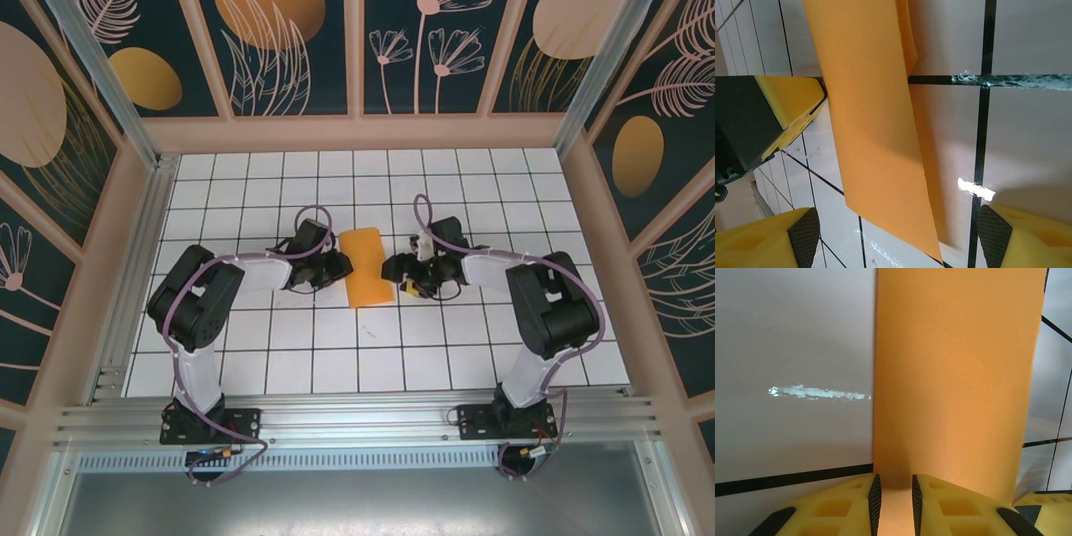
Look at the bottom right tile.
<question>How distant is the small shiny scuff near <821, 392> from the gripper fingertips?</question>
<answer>About 0.050 meters.</answer>
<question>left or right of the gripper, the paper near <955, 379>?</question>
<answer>Right.</answer>
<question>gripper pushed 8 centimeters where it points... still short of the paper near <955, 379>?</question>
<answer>No.</answer>
